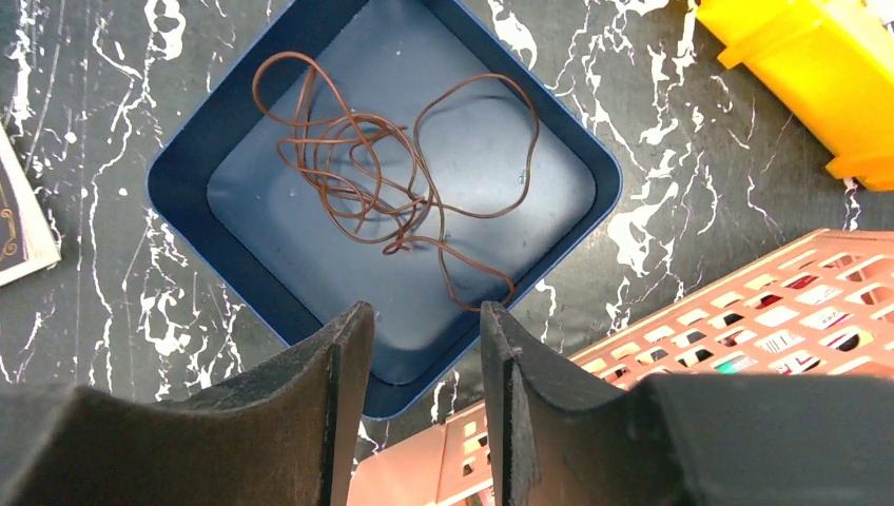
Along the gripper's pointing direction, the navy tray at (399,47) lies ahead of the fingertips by 19.0 cm.
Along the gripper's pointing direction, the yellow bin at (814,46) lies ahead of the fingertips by 12.4 cm.
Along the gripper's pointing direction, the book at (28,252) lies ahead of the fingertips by 10.3 cm.
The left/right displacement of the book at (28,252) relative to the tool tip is 25.0 cm to the left.
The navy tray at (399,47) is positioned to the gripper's left.
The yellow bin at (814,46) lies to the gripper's right.
